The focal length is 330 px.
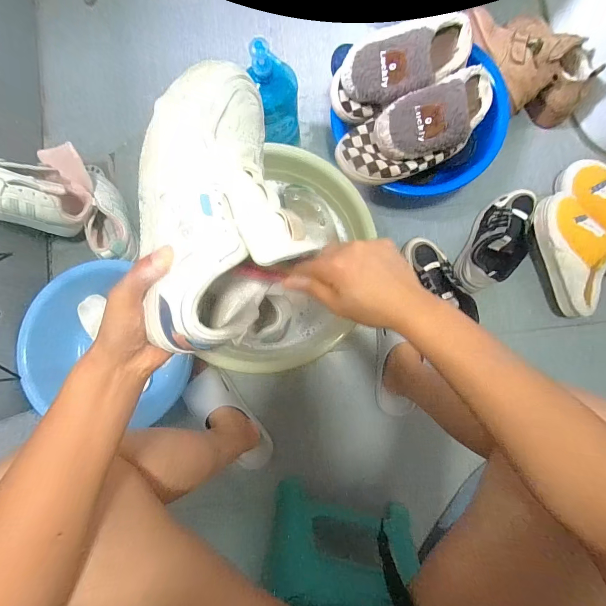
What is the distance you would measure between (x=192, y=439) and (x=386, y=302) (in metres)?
0.348

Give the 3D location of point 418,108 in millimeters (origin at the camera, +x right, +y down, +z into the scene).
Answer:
(202, -337, 572)

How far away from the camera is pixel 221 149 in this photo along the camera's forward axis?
265 mm

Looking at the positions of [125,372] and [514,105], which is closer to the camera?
[125,372]

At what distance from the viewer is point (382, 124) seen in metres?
0.577

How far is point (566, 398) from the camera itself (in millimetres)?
238

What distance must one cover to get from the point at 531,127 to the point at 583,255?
327 mm

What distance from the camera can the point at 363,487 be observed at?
2.252 ft

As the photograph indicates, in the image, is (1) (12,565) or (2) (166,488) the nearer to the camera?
(1) (12,565)

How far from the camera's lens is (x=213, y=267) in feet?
0.782

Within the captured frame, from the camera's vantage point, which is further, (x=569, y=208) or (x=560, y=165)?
(x=560, y=165)

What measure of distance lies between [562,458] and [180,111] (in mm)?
366

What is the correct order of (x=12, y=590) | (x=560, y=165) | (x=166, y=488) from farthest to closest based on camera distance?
1. (x=560, y=165)
2. (x=166, y=488)
3. (x=12, y=590)

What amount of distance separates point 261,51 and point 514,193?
562 millimetres

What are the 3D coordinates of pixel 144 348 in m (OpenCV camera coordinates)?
(-0.139, 0.040, 0.290)

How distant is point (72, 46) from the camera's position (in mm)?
755

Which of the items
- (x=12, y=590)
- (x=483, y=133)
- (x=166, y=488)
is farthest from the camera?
(x=483, y=133)

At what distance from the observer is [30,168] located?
599mm

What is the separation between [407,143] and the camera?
57.8cm

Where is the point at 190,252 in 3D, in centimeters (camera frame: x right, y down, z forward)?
(-8.6, -3.9, 25.2)

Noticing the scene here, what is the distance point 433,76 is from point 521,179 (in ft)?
1.095

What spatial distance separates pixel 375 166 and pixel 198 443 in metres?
0.554

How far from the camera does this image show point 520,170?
75.3 cm
